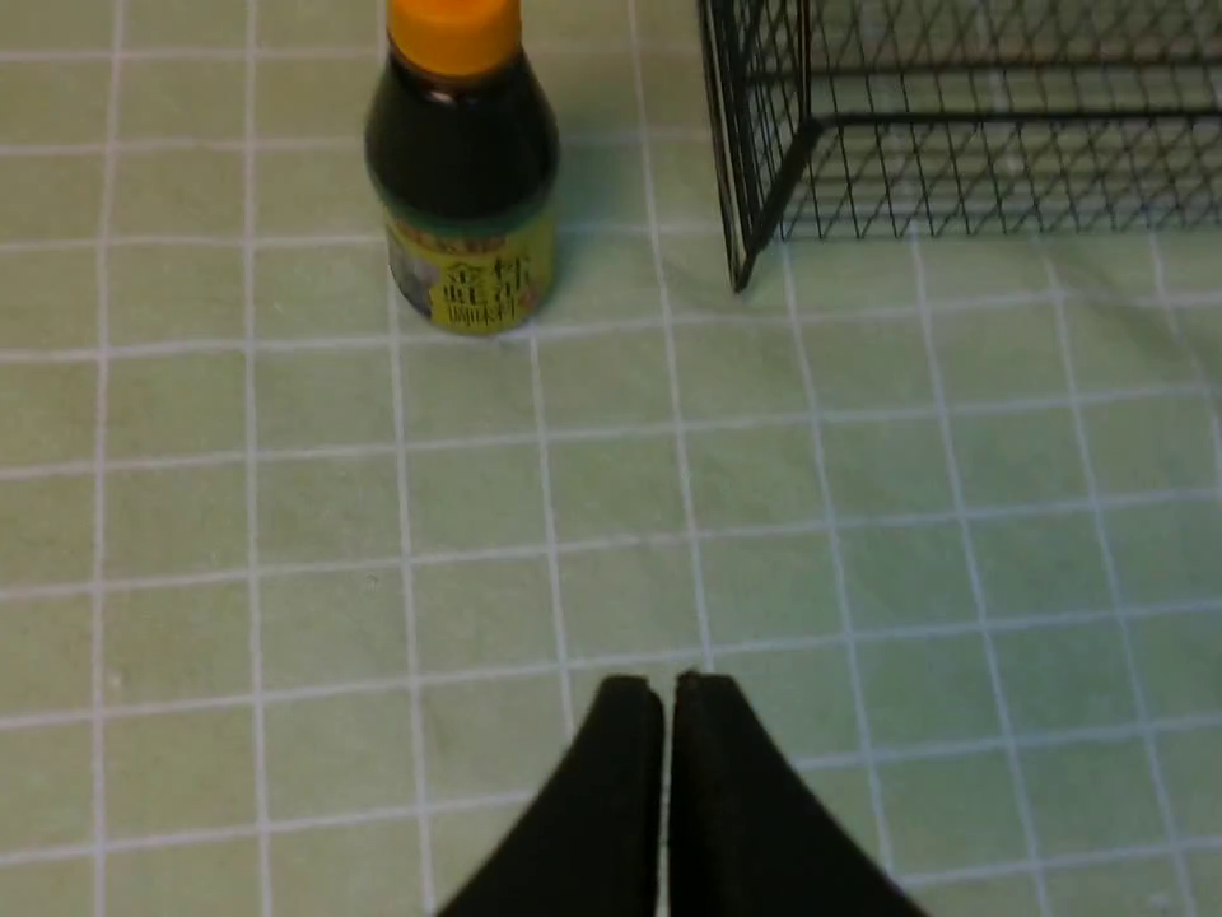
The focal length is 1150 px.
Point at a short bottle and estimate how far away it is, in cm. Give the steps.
Pixel: (462, 144)
Endpoints: (368, 167), (556, 167)
Size in pixels = 556 - 368 = 188 px
Actual size ≈ 5.2 cm
Distance from the camera = focal length * actual size / size in pixels = 1150 * 5.2 / 188 = 31.8 cm
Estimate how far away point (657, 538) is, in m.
0.385
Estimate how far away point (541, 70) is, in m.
0.437
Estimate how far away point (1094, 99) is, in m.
0.458
